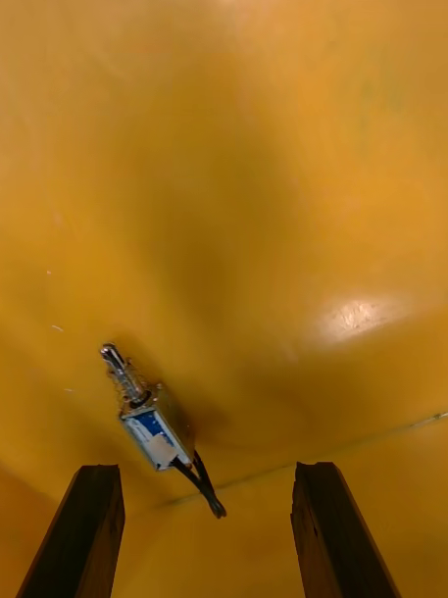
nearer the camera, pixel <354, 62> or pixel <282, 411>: pixel <354, 62>
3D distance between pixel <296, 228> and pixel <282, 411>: 7.5 cm
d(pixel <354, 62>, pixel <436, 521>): 14.1 cm
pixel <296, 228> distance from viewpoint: 11.1 cm
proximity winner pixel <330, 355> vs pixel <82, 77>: pixel <82, 77>
